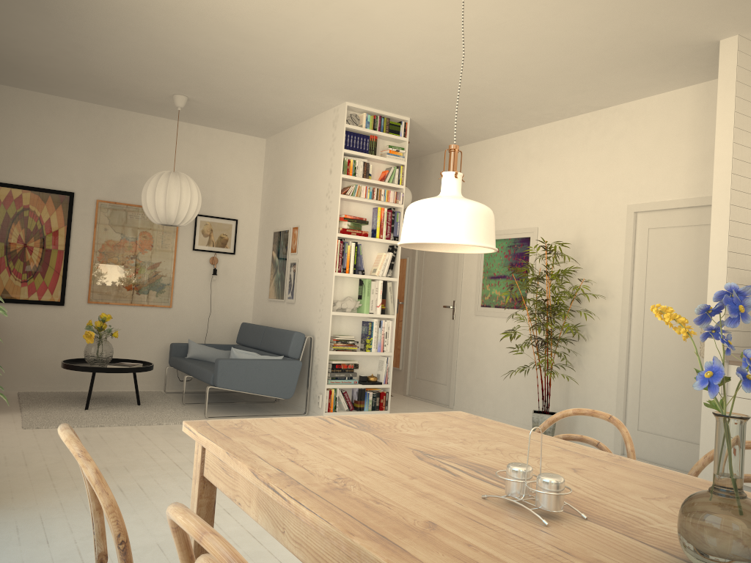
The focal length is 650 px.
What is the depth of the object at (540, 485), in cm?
110.2
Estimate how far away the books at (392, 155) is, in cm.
633.1
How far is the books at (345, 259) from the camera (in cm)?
603.8
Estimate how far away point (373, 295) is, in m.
6.16
